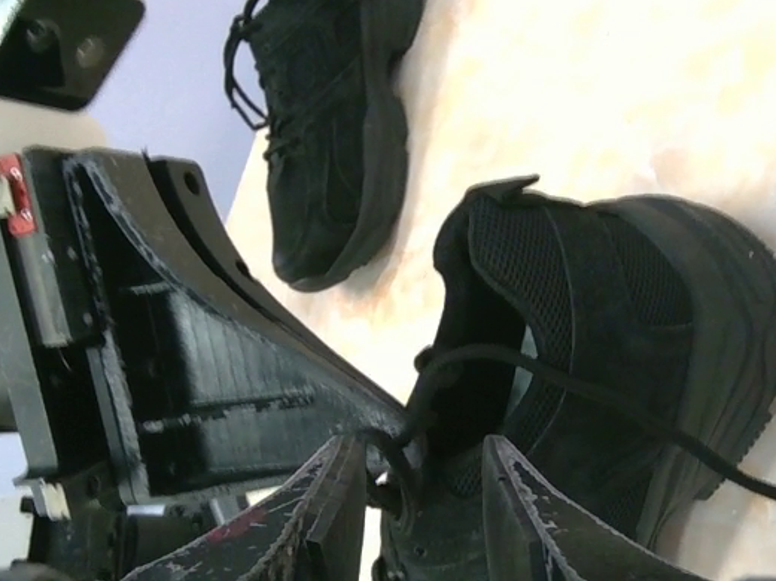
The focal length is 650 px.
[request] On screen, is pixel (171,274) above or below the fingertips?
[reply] above
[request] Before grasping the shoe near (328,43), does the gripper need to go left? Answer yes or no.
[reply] yes
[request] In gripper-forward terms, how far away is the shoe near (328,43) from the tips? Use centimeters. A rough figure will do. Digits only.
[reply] 35
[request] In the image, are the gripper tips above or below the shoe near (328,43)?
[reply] below
